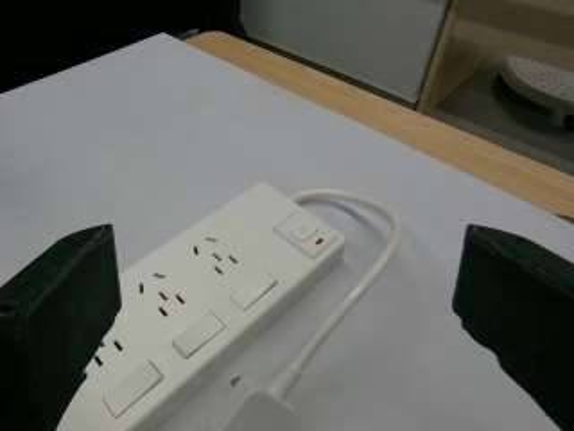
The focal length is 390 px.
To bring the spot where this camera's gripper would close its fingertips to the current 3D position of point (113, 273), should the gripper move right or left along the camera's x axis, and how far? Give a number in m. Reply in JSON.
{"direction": "left", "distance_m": 0.038}

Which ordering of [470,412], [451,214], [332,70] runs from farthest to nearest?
[332,70]
[451,214]
[470,412]

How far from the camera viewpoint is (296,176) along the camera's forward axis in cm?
35.4

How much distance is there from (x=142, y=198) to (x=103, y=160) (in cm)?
6.9

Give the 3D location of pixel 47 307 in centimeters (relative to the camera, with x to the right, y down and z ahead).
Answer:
(-4.0, 1.6, 6.2)

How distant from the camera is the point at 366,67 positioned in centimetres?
148.4

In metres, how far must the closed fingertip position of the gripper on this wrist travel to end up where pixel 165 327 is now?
0.14

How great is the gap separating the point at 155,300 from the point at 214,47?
0.45m

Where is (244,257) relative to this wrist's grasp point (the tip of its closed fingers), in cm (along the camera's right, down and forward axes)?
(-2.7, 2.2, 14.5)

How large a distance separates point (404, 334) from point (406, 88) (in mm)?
1367

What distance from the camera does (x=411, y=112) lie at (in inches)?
18.67

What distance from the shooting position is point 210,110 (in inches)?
16.56

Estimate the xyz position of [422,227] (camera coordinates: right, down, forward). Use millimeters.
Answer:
(107, 9, 322)

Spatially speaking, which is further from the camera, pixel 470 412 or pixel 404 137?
pixel 404 137

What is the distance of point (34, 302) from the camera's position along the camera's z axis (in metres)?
0.06

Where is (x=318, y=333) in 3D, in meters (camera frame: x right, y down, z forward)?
(0.015, 0.059, 0.200)

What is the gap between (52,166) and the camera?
34.6 centimetres

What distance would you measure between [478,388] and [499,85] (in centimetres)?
180.7

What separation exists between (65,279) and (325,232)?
21.9cm

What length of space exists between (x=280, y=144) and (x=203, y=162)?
78 millimetres

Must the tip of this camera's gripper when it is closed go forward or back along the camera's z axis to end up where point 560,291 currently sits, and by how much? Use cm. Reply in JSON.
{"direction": "back", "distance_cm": 4.1}

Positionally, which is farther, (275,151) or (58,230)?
(275,151)

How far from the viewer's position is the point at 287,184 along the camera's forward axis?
13.65 inches

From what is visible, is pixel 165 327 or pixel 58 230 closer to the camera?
pixel 165 327

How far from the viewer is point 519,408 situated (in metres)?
0.23

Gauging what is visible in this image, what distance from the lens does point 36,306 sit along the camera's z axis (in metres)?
0.06

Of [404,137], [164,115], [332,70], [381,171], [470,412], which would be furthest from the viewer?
[332,70]
